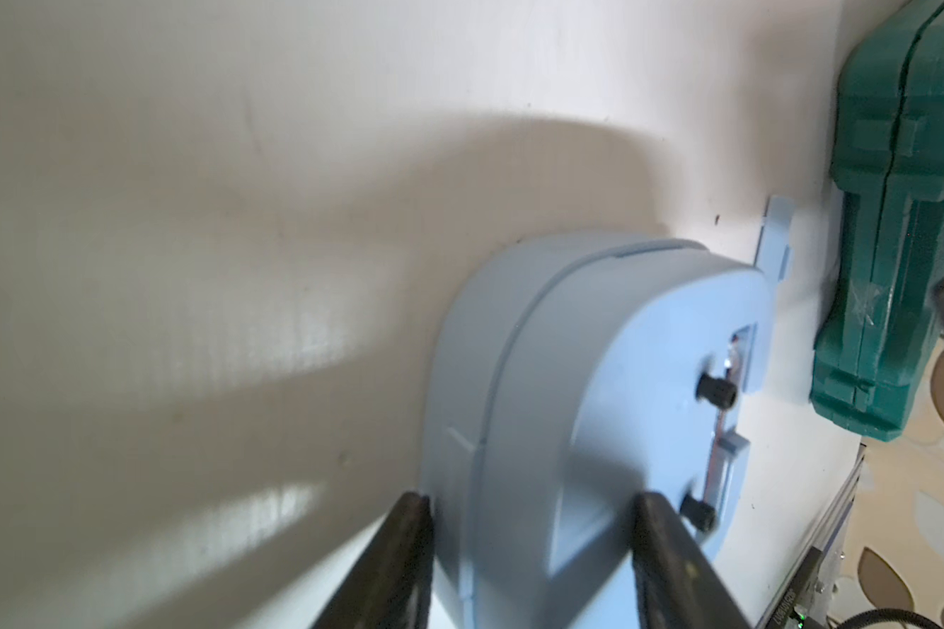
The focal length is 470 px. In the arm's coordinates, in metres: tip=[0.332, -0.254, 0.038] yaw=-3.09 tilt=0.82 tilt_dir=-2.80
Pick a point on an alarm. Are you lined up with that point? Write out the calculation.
Alarm: pixel (589, 354)
Going straight down, the gripper lands at: (533, 517)
Error right in the picture ≈ 0.001 m
Error up in the picture ≈ 0.038 m
Picture right, in the arm's axes = (cos(yaw), sin(yaw)) = (cos(-3.09), sin(-3.09)) = (-0.999, -0.052)
Picture up, in the arm's axes = (-sin(yaw), cos(yaw)) = (0.052, -0.999)
Move = error right × picture right + error up × picture up = 0.001 × (-0.999, -0.052) + 0.038 × (0.052, -0.999) = (0.001, -0.038) m
New position = tip + move = (0.332, -0.254) + (0.001, -0.038) = (0.333, -0.292) m
Distance to move = √(0.001² + (-0.038)²) = 0.038 m
Lined up (within 0.02 m)? 0.038 ≥ 0.02, so no
